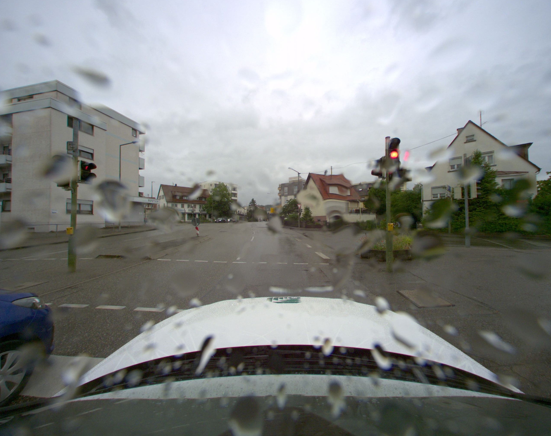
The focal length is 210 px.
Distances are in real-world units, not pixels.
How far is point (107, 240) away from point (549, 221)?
31.9 meters

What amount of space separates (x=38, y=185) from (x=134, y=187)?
10.7 meters

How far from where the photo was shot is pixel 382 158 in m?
5.66

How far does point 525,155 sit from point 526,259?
2074 centimetres

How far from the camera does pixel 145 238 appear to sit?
1503cm

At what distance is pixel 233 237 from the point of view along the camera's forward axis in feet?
51.7

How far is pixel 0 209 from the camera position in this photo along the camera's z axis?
12967 millimetres

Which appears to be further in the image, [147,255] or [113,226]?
[113,226]

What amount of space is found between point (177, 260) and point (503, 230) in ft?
79.6

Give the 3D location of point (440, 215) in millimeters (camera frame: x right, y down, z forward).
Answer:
(15951, -215, 19750)

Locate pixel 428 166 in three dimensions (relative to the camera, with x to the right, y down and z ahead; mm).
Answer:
(19439, -6467, 25956)

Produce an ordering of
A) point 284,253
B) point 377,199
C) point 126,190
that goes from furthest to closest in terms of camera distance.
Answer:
point 377,199, point 126,190, point 284,253

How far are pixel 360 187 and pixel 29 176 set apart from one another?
2324 inches

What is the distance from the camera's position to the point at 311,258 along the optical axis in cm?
795

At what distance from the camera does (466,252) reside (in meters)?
7.50

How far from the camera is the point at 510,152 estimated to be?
18529 millimetres

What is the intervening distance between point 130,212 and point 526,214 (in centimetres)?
4317

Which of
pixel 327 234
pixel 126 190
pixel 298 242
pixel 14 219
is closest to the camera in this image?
pixel 298 242

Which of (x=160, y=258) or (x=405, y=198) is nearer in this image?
(x=160, y=258)

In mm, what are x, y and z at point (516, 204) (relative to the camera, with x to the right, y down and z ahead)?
(19498, -1086, 16384)

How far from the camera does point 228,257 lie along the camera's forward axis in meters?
8.23

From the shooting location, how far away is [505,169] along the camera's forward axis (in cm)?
1874

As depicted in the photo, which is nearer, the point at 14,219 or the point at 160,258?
the point at 160,258
